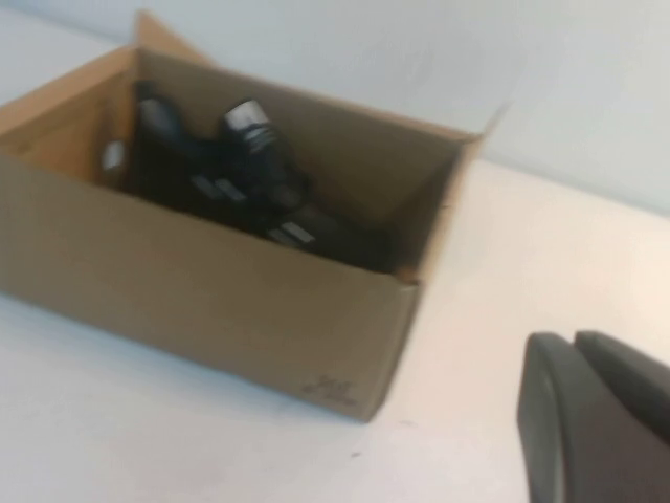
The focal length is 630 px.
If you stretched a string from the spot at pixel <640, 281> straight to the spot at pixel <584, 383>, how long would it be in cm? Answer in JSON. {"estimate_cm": 59.8}
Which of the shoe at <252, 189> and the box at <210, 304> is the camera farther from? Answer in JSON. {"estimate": "shoe"}
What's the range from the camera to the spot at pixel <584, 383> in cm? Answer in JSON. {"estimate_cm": 7.8}
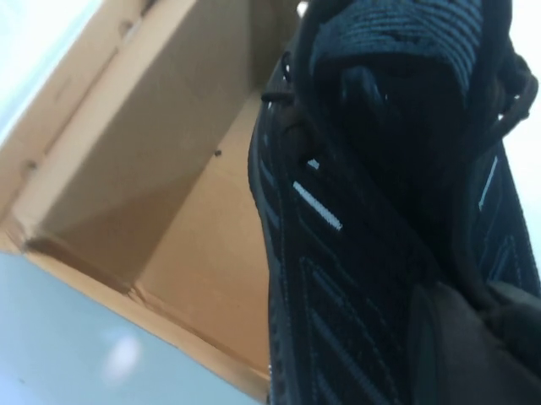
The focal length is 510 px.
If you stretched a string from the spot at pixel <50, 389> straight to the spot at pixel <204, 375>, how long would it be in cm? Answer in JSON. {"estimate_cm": 14.9}
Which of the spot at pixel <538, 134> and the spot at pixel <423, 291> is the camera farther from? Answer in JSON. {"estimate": "spot at pixel <538, 134>"}
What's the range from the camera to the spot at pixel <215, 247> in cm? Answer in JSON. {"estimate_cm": 45.8}
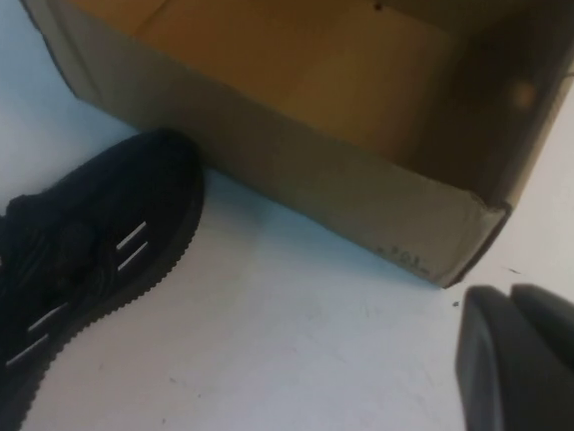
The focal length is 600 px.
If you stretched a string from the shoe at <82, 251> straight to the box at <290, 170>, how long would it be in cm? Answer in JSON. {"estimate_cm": 13.2}
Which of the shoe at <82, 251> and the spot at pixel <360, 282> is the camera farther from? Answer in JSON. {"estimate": "spot at pixel <360, 282>"}
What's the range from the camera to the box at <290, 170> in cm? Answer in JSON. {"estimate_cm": 36.7}
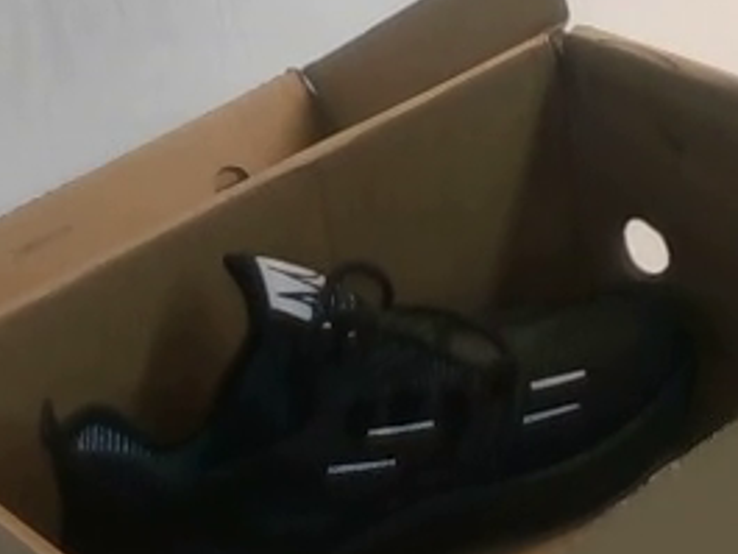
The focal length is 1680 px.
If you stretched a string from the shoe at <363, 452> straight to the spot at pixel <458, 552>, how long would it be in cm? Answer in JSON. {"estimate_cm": 6.4}
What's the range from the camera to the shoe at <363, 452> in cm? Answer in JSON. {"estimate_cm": 55.8}
